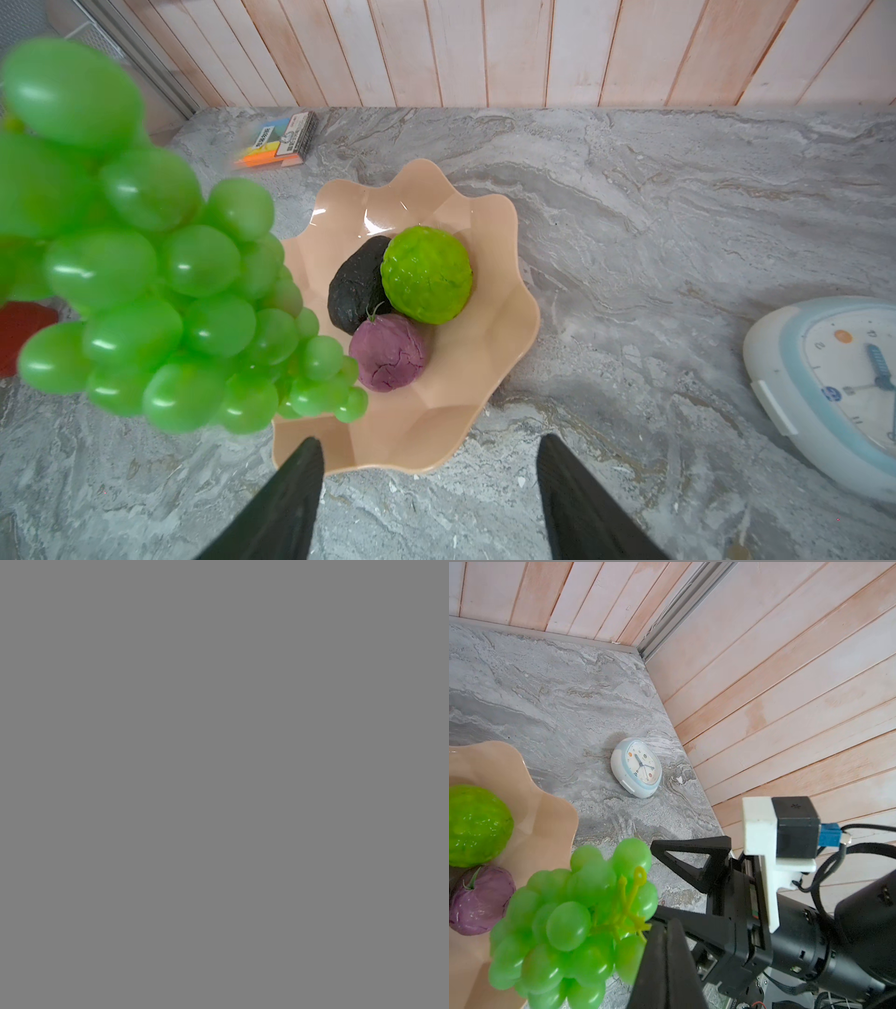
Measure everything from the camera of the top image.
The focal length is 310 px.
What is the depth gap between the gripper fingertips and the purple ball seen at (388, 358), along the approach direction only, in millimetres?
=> The purple ball seen at (388, 358) is 116 mm ahead.
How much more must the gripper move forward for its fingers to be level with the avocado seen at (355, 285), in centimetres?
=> Around 17.4 cm to go.
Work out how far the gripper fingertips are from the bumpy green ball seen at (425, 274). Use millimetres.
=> roughly 148 mm
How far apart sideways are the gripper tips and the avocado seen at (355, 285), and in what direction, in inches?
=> Roughly 2.6 in to the left for the avocado seen at (355, 285).
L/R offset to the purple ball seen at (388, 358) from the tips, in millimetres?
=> Roughly 32 mm to the left.
